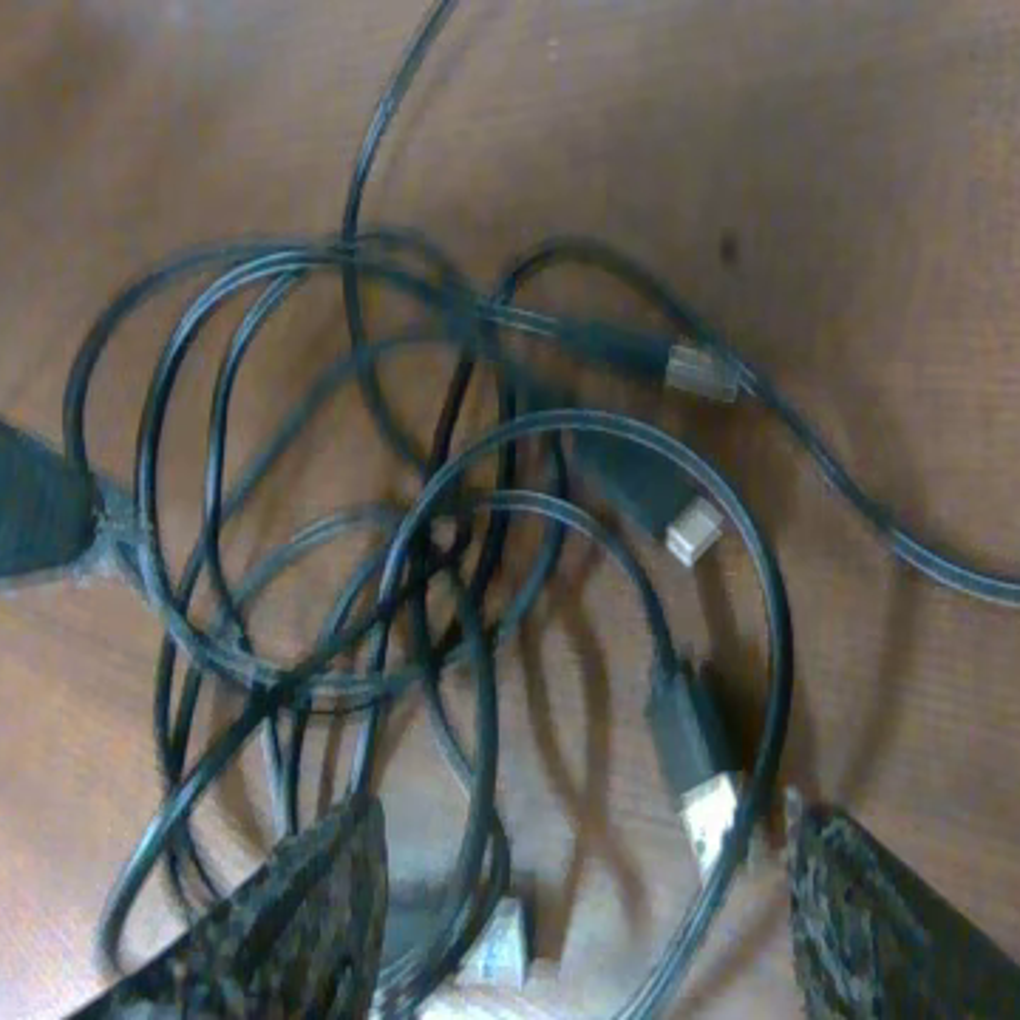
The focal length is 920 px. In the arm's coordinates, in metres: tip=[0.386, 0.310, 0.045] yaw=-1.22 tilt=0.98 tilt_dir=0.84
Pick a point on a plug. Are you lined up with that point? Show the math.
Plug: pixel (678, 709)
Going straight down, the gripper lands at: (806, 857)
Error right in the image ≈ -0.016 m
Error up in the image ≈ 0.022 m
Image right, in the arm's axes = (cos(yaw), sin(yaw)) = (cos(-1.22), sin(-1.22)) = (0.344, -0.939)
Image up, in the arm's axes = (-sin(yaw), cos(yaw)) = (0.939, 0.344)
Move = error right × image right + error up × image up = -0.016 × (0.344, -0.939) + 0.022 × (0.939, 0.344) = (0.015, 0.023) m
Goal = tip + move = (0.386, 0.310) + (0.015, 0.023) = (0.401, 0.333) m
Distance to move = √(0.015² + 0.023²) = 0.027 m
Lined up (within 0.02 m)? 0.027 ≥ 0.02, so no
